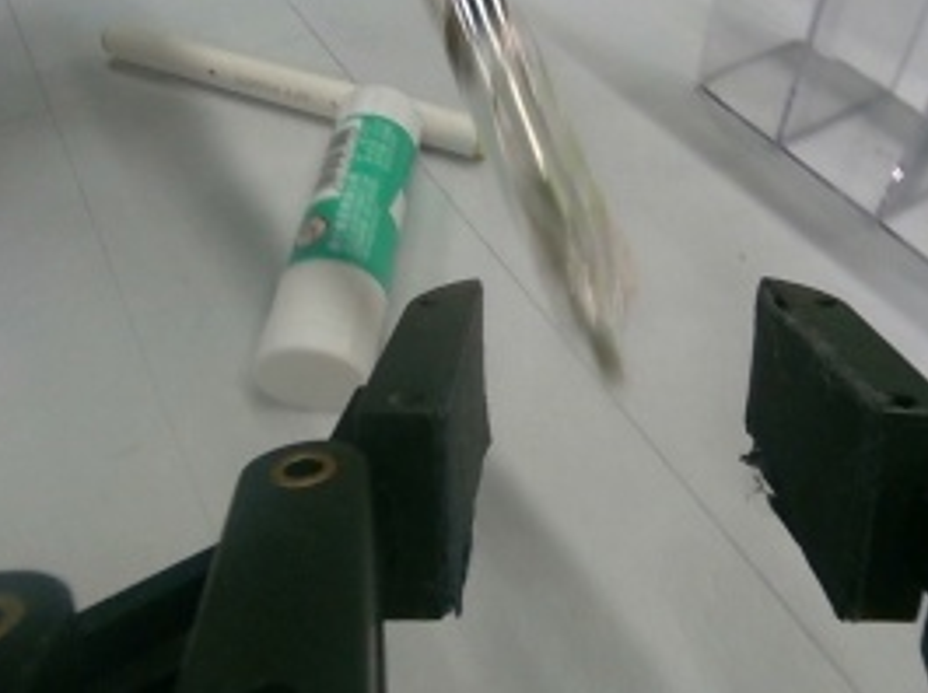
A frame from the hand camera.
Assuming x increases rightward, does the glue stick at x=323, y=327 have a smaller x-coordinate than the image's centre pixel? yes
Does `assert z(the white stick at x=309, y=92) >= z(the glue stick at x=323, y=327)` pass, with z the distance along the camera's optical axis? yes
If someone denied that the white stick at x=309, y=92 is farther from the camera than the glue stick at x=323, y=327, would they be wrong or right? wrong
